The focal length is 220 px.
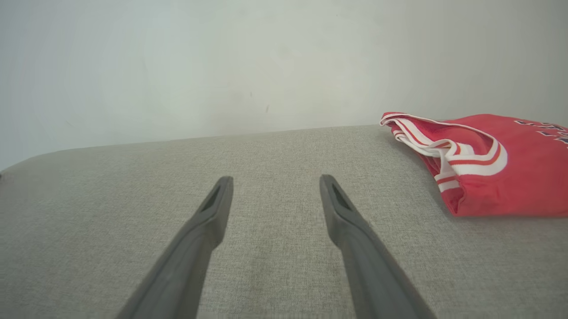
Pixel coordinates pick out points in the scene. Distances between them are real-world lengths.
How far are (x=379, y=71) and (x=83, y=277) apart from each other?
54.3 cm

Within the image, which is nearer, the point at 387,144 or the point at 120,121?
the point at 387,144

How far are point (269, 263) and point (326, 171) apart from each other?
0.124 m

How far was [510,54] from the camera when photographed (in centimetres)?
40.4

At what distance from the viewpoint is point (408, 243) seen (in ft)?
0.521

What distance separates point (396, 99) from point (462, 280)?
16.99 inches

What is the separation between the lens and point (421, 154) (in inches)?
9.48

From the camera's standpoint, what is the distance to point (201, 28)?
44.3cm

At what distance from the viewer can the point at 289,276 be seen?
14.9 cm

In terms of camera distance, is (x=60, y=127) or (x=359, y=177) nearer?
(x=359, y=177)

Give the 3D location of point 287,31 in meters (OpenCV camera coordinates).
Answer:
(0.004, -0.287, 0.432)

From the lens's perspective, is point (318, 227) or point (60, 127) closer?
point (318, 227)

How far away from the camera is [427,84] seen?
45.2cm

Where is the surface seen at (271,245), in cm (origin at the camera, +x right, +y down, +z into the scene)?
(-1.1, 5.5, 17.1)

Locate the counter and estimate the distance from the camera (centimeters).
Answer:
(275, 146), 31.6 centimeters

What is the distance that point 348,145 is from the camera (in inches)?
11.50

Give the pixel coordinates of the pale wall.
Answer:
[222,66]

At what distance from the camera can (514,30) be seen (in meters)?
0.382

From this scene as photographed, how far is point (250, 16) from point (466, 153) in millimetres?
444
